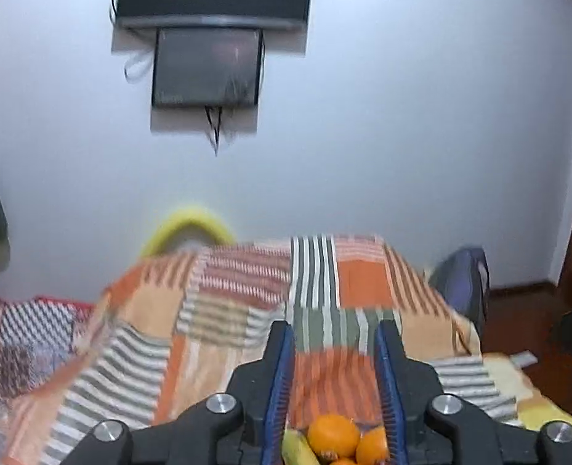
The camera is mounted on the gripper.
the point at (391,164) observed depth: 1555mm
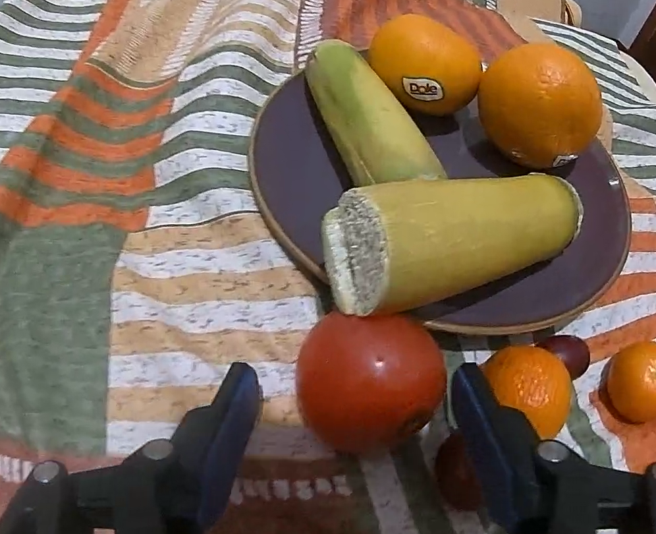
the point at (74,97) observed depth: 180mm
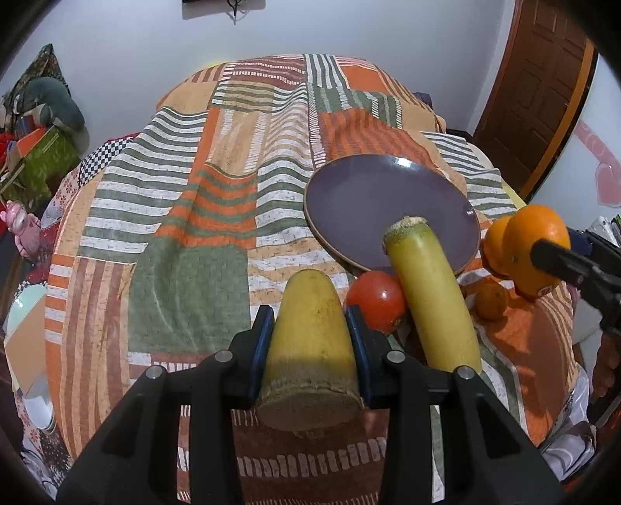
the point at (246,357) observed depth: 78mm
